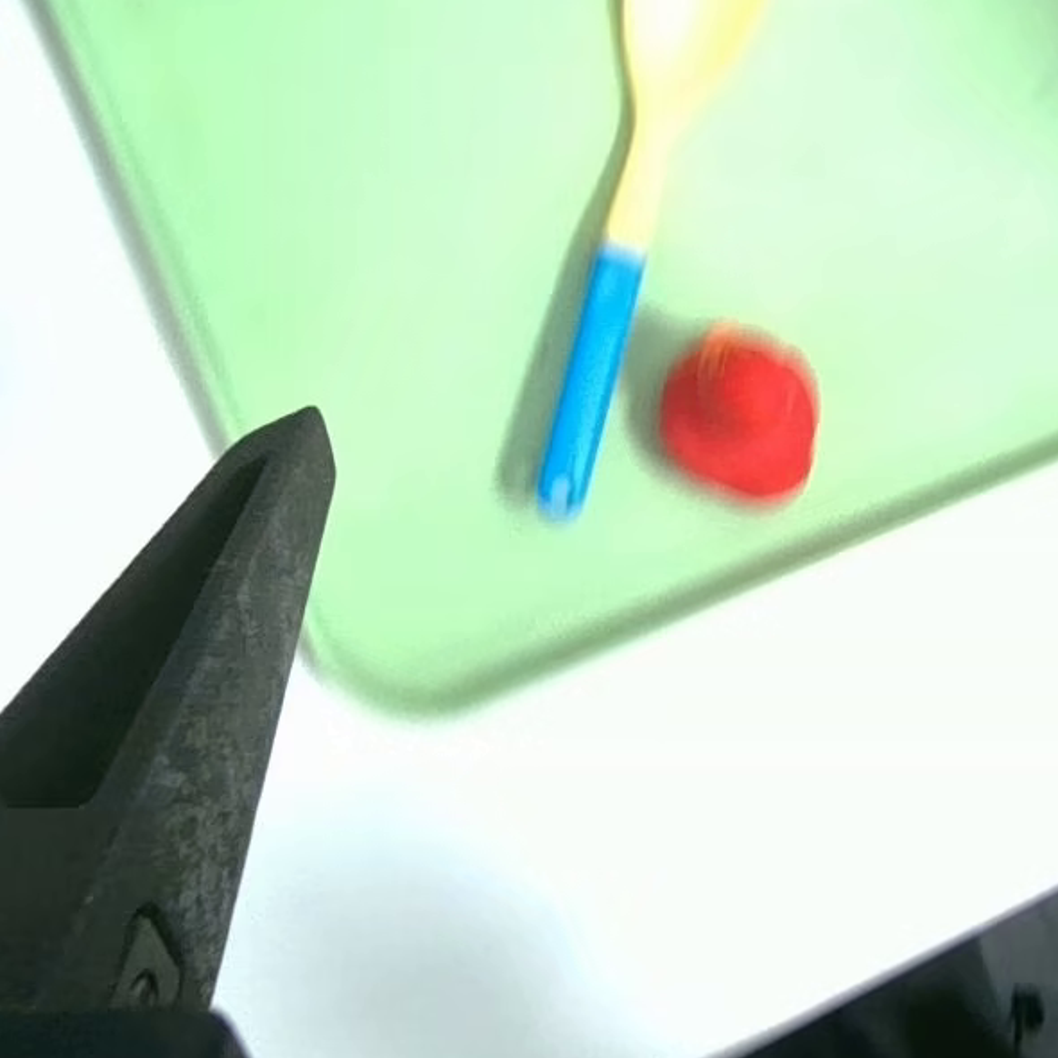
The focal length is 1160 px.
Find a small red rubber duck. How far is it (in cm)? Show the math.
Location: (743, 393)
Opposite edges: (720, 491), (761, 336)
Size in pixels = √((761 − 720)² + (491 − 336)²) = 160 px
Physical size ≈ 4.5 cm
Depth = focal length × physical size / size in pixels = 1160 × 4.5 / 160 = 32.6 cm
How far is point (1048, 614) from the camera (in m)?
0.390
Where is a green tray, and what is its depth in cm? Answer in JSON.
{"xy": [1021, 196], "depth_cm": 37.6}
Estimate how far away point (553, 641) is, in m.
0.343
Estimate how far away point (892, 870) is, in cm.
38.0
